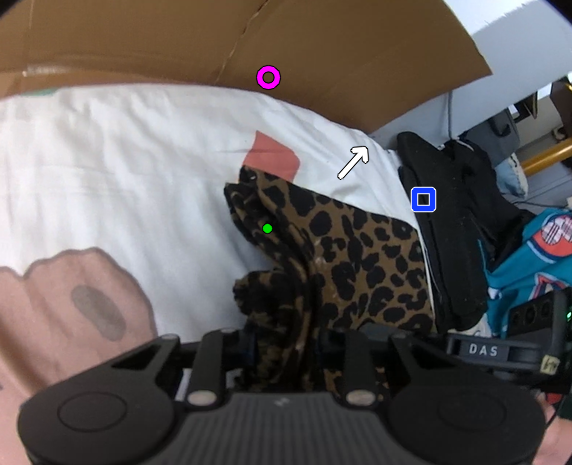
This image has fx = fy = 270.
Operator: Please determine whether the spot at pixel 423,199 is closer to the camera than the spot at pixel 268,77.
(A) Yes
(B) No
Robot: B
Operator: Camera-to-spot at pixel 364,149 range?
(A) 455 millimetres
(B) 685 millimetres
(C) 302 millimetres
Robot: C
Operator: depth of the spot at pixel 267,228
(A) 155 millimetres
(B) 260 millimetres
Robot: A
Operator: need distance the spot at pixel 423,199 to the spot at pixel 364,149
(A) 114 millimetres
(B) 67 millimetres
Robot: A
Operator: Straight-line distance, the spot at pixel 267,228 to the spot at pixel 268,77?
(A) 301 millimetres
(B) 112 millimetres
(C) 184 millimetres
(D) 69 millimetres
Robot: C
